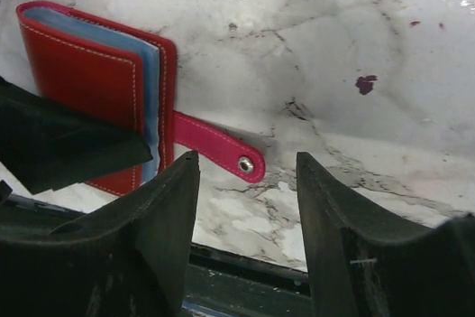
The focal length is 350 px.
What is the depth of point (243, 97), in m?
0.169
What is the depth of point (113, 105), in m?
0.179
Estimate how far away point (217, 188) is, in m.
0.212
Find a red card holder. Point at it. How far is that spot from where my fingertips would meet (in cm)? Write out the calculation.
Where the fingertips would meet: at (246, 160), depth ≈ 14.9 cm
Red card holder: at (86, 75), depth ≈ 17.2 cm
Ahead = object depth - fingertip depth = 17.2 - 14.9 = 2.3 cm
Right of the fingertips ≈ -7.9 cm
Down from the fingertips ≈ -3.8 cm
Straight-line distance = √(ahead² + right² + down²) = √(2.3² + (-7.9)² + (-3.8)²) = 9.1 cm
